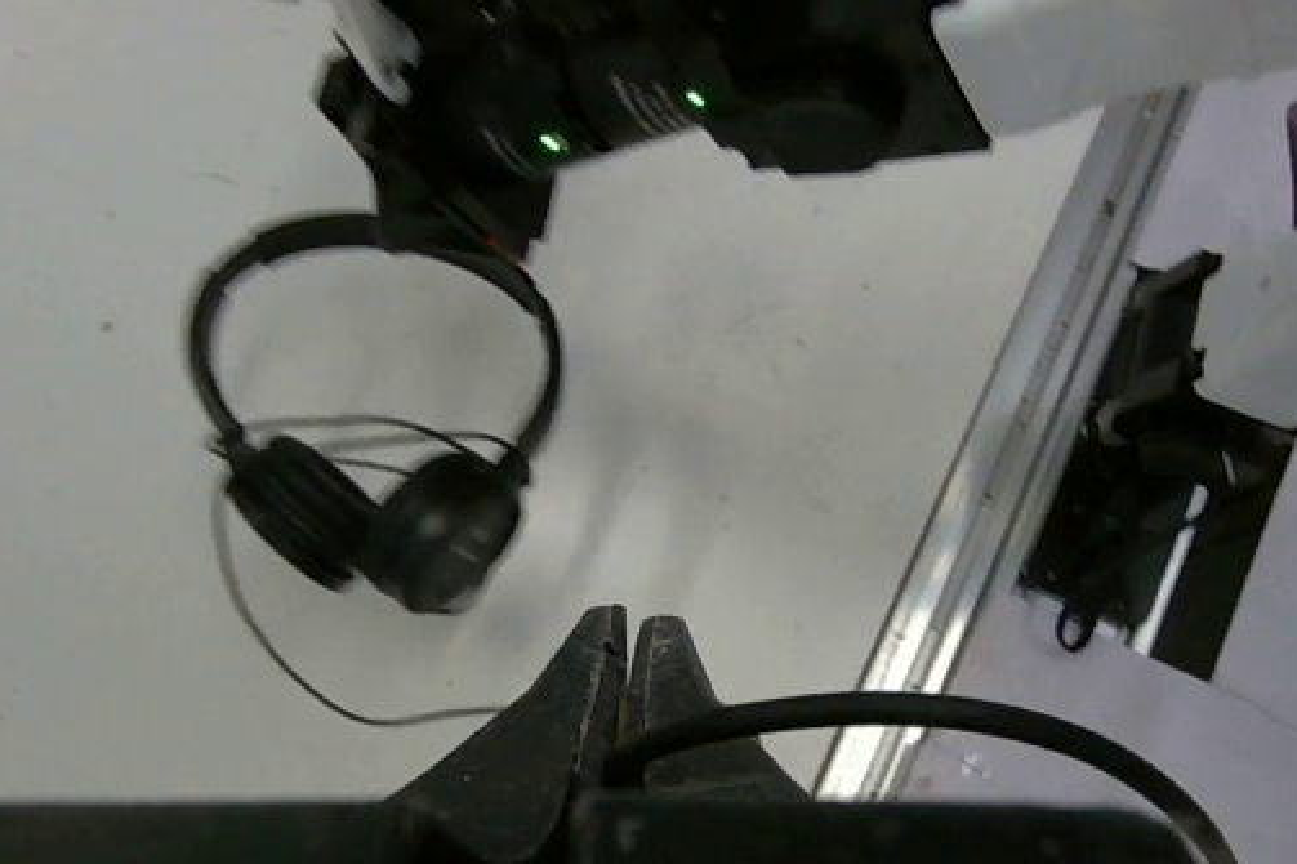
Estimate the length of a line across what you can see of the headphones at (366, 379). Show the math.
Real size ≈ 16.1 cm
Edges: (303, 574), (420, 216)
Apparent size = √((420 − 303)² + (574 − 216)²) = 377 px
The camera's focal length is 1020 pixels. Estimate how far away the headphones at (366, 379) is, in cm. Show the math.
Depth = focal length × real size ÷ apparent size = 1020 × 16.1 ÷ 377 = 43.6 cm
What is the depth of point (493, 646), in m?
0.55
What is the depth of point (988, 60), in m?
0.26
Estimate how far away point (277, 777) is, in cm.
53.9
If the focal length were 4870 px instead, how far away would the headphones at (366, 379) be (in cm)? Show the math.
Depth = focal length × real size ÷ apparent size = 4870 × 16.1 ÷ 377 = 208.0 cm
